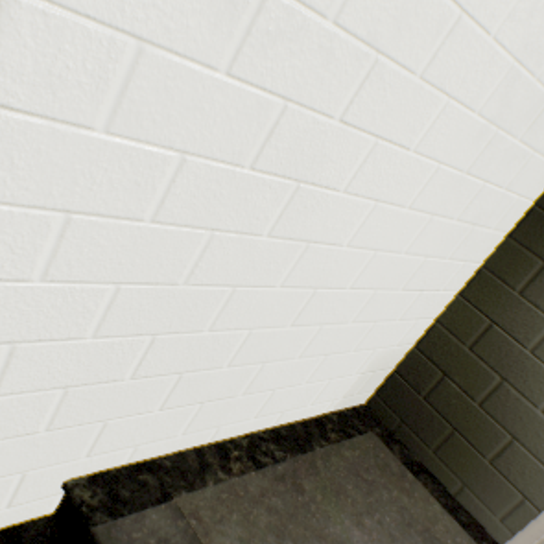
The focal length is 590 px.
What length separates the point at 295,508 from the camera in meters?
2.17

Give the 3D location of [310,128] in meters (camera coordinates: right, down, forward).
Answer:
(0.08, -0.32, 1.40)

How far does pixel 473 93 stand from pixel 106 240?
1153 millimetres

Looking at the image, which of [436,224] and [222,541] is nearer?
[222,541]

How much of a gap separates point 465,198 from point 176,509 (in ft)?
4.85

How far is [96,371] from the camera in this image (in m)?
1.46

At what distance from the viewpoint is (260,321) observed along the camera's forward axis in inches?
72.7

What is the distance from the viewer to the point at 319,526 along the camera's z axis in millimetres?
2153

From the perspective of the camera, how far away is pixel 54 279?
45.9 inches

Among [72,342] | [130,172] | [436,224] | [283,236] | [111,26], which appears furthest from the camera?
[436,224]

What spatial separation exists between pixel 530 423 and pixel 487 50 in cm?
169

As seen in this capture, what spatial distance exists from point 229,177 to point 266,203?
175 millimetres

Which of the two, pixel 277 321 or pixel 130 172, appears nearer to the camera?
pixel 130 172

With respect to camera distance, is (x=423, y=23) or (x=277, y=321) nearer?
(x=423, y=23)

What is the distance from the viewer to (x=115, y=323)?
1383 millimetres

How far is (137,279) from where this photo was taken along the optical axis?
1334 mm

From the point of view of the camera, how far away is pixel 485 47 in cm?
166

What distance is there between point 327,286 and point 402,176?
1.38ft

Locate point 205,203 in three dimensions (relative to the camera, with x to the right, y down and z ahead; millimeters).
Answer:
(-155, -148, 1324)

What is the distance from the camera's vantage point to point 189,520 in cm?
183

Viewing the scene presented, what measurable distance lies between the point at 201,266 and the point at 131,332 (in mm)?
243

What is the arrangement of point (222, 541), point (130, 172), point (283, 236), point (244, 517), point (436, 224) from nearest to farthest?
point (130, 172), point (283, 236), point (222, 541), point (244, 517), point (436, 224)

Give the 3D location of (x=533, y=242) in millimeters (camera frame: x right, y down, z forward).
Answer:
(1113, -114, 2709)
